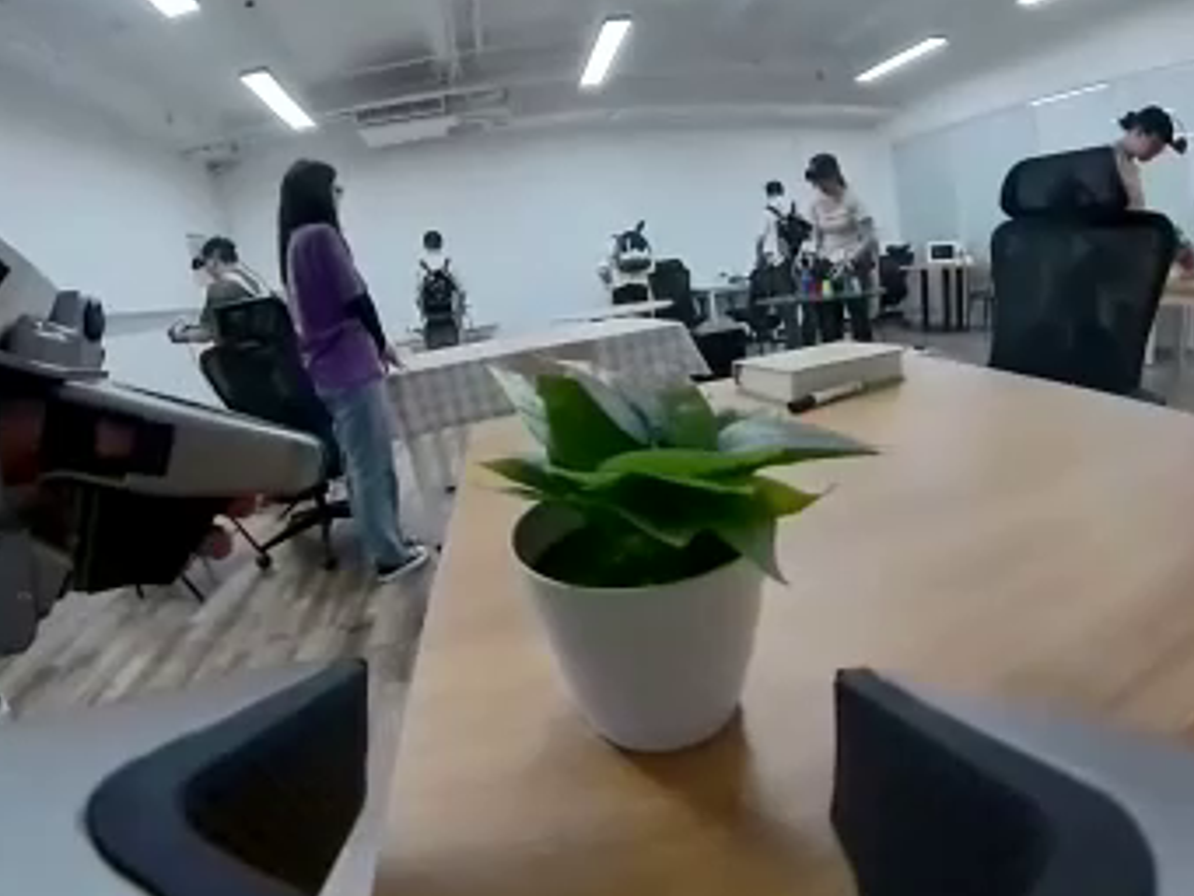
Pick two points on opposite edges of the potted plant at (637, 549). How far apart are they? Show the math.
True span ~ 14.2 cm
Endpoints: (585, 708), (692, 386)
Span in the image = sqrt((692 - 585)**2 + (708 - 386)**2) = 339 px
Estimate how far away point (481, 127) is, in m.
5.015
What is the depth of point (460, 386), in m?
1.986
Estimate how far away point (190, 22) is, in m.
2.556
